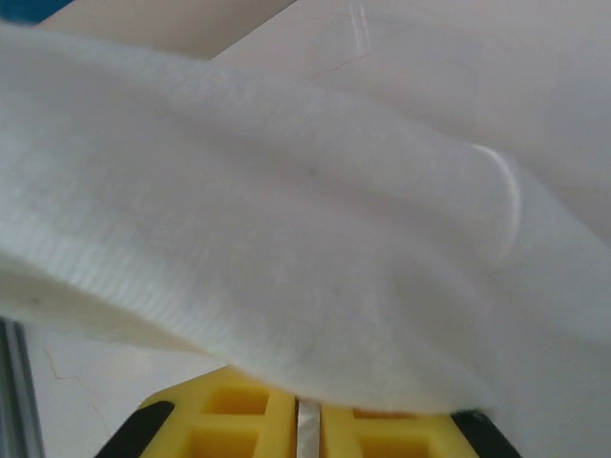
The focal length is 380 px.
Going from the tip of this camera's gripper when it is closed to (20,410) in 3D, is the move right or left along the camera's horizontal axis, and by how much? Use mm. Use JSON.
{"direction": "left", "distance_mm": 248}

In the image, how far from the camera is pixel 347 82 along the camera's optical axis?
42.6cm

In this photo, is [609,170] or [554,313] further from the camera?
[609,170]

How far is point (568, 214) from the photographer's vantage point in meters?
0.27

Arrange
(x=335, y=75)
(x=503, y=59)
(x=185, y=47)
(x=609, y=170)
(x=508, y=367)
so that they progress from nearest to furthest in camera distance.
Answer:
1. (x=508, y=367)
2. (x=609, y=170)
3. (x=503, y=59)
4. (x=335, y=75)
5. (x=185, y=47)

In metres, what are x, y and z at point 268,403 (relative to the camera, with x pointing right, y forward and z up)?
(-0.006, 0.066, -0.031)

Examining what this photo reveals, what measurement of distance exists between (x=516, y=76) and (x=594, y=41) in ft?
0.25

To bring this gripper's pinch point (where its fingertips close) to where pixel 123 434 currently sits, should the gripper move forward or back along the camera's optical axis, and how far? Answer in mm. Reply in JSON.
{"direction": "back", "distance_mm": 38}

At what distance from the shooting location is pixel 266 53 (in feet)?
1.67

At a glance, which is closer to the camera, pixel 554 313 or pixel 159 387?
pixel 554 313

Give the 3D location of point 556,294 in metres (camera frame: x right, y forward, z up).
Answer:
(0.169, 0.248, -0.044)

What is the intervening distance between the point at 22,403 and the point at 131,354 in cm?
11.1

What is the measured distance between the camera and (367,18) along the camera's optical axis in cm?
48.3

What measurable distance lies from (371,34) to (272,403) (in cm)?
48.8

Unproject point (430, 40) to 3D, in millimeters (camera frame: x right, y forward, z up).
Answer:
(143, 422, 214)

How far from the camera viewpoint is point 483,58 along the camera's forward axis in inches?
15.03

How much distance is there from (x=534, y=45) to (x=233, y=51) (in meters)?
0.38

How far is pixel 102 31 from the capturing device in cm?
51.4

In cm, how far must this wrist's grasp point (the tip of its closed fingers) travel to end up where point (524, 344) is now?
20.3

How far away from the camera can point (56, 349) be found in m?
0.35

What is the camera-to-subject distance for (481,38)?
39.8cm

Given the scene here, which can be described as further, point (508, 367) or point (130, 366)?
point (130, 366)

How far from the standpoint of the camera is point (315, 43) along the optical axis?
489 mm

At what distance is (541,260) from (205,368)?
260mm

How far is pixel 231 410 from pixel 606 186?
318 millimetres

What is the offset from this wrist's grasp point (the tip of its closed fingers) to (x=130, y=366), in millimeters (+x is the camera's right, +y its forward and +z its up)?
(-147, 219, -82)

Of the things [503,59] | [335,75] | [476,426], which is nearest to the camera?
[476,426]
